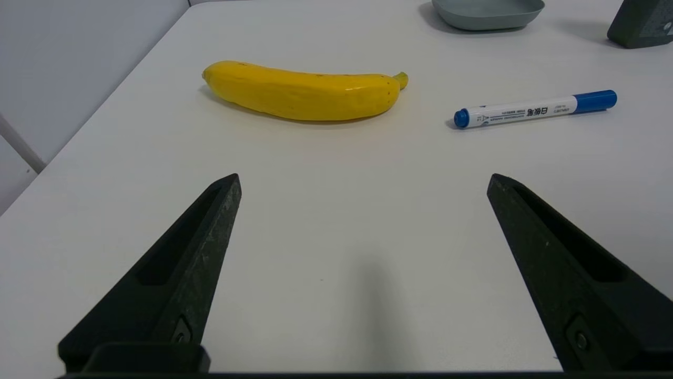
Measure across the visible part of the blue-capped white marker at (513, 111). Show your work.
Actual size ~ 14.7 cm
Endpoints: (452, 120), (617, 98)
Apparent size = sqrt((617 - 452)**2 + (120 - 98)**2) = 166 px
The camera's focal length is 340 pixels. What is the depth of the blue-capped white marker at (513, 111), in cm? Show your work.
Depth = focal length * actual size / apparent size = 340 * 14.7 / 166 = 30.1 cm
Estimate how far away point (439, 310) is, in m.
0.176
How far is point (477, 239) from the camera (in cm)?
20.6
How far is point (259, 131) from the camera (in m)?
0.295
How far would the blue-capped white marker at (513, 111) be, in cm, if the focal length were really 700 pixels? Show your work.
Depth = focal length * actual size / apparent size = 700 * 14.7 / 166 = 62.0 cm
